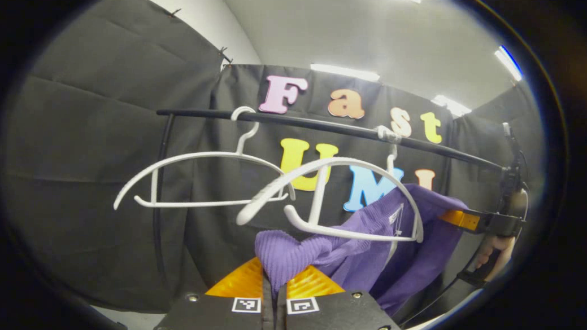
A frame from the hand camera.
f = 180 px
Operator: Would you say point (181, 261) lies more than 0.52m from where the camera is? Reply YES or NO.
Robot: YES
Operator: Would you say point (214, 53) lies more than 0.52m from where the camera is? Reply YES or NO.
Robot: YES
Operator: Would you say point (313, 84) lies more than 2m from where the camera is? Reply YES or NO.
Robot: NO
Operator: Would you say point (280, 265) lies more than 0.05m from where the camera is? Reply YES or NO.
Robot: YES
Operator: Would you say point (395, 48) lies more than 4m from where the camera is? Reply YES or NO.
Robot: NO
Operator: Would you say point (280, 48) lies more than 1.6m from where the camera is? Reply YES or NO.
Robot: YES
